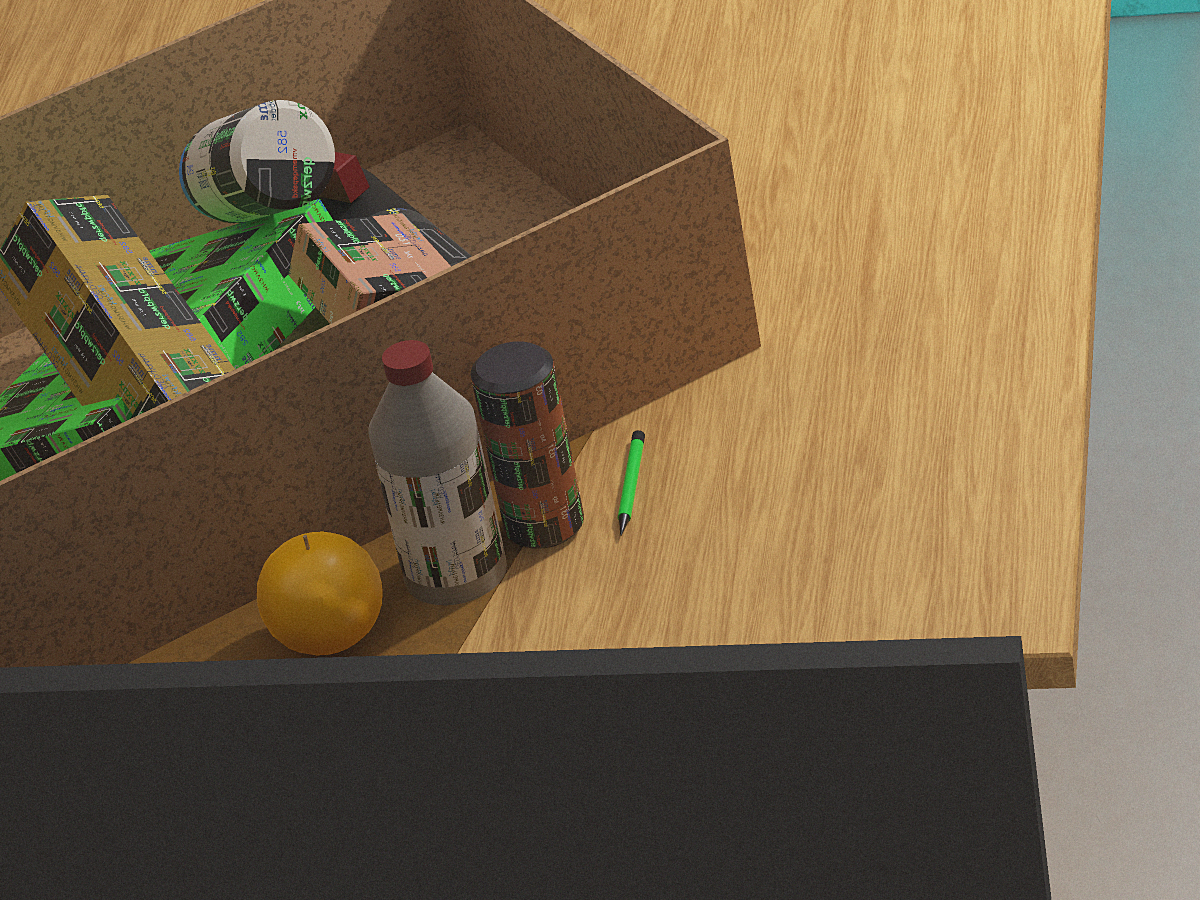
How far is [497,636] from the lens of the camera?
94.83 inches

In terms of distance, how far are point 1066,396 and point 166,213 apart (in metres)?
0.695

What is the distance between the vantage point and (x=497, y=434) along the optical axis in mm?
2415

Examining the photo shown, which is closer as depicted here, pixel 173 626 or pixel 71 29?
pixel 173 626

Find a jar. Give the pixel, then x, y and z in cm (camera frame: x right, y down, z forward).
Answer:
[257, 162], at (-22.7, -19.1, 252.6)

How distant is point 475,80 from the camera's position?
2.846 meters

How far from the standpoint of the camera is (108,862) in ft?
6.657

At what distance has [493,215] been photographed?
9.145ft

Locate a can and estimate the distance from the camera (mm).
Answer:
(527, 444), 2415 mm

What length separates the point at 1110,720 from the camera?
10.782 feet

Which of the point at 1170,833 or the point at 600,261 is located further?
the point at 1170,833

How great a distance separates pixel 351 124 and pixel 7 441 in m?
0.461

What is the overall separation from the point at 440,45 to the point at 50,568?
644 mm

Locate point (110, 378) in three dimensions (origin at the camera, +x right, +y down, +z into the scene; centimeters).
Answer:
(-31.6, -4.6, 245.5)

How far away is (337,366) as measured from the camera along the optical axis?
2.423 meters

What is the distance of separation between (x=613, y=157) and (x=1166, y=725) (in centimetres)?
87.8

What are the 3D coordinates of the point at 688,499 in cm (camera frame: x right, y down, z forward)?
(5.8, 3.2, 249.0)

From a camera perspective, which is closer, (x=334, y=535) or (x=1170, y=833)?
(x=334, y=535)

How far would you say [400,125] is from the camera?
2.863 meters
